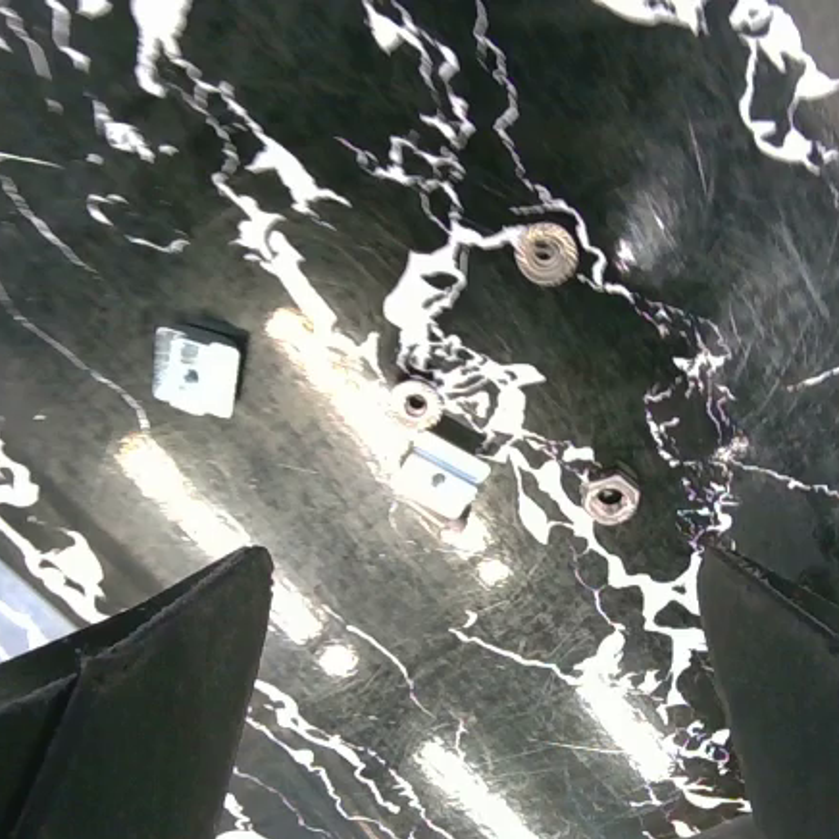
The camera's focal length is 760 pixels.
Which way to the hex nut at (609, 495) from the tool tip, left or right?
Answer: right
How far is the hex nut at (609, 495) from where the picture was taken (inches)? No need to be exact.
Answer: 8 inches
